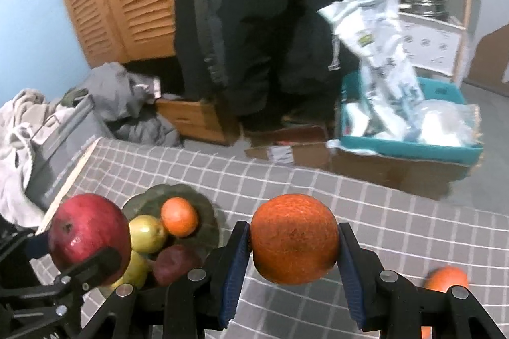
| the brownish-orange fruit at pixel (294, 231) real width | 1.5 inches. |
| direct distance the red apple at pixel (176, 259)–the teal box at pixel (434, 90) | 29.7 inches. |
